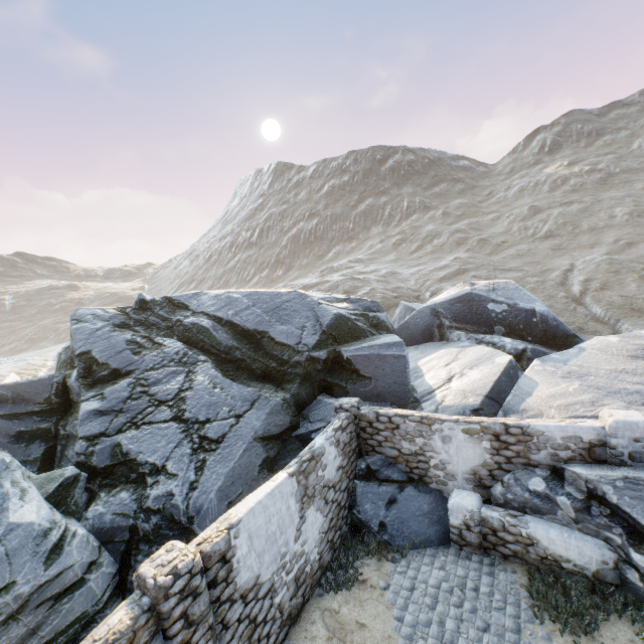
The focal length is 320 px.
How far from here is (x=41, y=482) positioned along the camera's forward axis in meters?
8.91

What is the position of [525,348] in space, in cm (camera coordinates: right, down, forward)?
(834, 109, 1318)

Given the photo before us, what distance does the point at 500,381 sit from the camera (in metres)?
10.9

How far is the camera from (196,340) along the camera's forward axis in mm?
13031

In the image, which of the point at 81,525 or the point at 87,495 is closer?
the point at 81,525

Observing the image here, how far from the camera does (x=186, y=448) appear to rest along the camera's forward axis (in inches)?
350

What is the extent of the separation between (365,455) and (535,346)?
359 inches

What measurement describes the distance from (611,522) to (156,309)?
16.2 meters

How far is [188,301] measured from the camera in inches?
565

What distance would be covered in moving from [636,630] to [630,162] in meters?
83.3

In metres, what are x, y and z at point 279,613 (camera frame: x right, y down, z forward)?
(-0.84, 5.73, 6.33)

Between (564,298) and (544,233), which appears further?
(544,233)

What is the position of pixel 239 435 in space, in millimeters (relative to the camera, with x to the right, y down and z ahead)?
(-2312, 3192, 9078)

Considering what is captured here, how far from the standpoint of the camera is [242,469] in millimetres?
8602

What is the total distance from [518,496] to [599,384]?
5.36m

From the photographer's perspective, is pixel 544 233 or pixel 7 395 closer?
pixel 7 395

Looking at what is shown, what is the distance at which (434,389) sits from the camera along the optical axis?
1173cm

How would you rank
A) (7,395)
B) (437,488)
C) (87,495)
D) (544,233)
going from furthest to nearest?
(544,233)
(7,395)
(87,495)
(437,488)

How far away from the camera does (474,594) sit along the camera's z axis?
680cm

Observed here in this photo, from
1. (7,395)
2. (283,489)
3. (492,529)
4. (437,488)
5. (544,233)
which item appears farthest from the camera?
(544,233)

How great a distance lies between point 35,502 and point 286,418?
622 cm

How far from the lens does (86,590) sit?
6.91 metres

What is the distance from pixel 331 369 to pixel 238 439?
439cm
